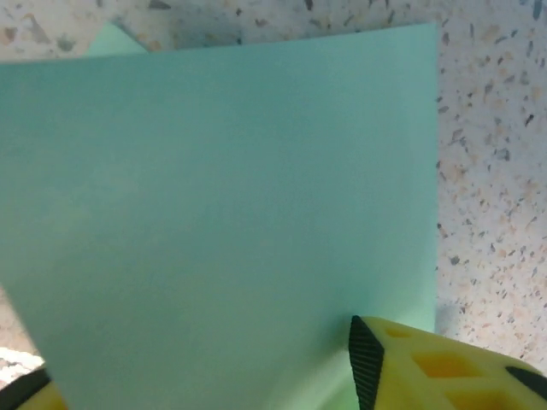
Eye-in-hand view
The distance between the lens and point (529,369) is 0.06 metres.
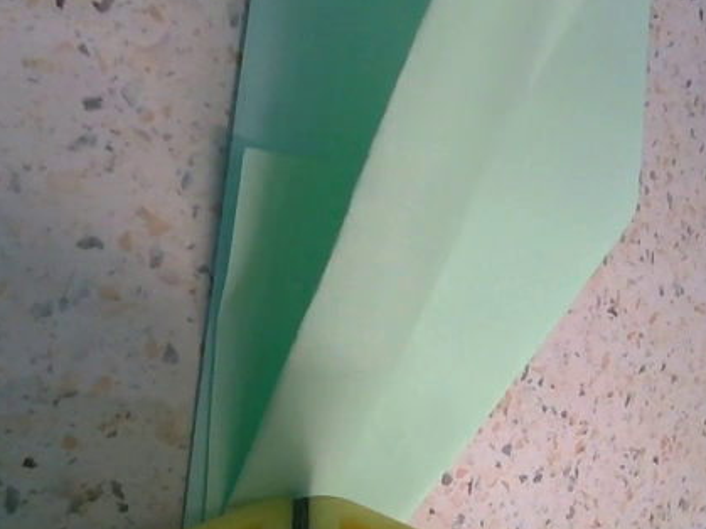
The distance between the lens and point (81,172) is 0.07 metres.
